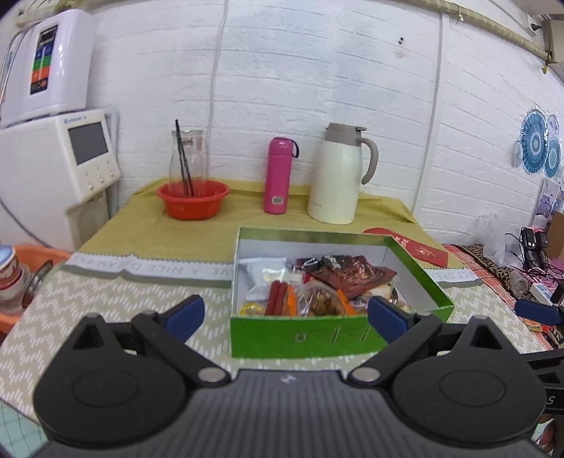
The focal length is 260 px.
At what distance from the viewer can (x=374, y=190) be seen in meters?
0.786

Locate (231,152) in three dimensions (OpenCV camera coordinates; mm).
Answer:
(-164, -225, 689)

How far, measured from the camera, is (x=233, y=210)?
67.2 cm

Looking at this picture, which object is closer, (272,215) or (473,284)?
(473,284)

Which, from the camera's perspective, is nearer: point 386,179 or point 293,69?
point 293,69

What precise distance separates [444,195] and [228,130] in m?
0.749

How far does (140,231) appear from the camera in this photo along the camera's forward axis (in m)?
0.501

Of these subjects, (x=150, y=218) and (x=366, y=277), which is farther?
(x=150, y=218)

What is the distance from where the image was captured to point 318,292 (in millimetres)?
281

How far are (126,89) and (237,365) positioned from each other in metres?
0.755

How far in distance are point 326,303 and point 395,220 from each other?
0.575 m

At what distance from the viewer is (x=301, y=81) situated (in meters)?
0.626

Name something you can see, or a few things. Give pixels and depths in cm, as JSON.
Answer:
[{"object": "green box", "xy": [300, 334], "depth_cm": 25.8}, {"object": "cream jug", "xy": [335, 175], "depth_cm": 63.6}, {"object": "patterned cloth", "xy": [88, 299], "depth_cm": 29.3}, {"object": "red bowl", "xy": [192, 200], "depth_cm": 54.0}, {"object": "pink flask", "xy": [278, 175], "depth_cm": 65.7}]

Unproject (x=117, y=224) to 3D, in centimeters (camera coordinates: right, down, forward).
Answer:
(-40.5, -2.2, 51.6)

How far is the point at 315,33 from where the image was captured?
0.564 m

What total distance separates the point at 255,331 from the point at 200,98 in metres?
0.624

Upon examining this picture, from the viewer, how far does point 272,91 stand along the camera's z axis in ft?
2.062

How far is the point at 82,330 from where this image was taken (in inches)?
2.61
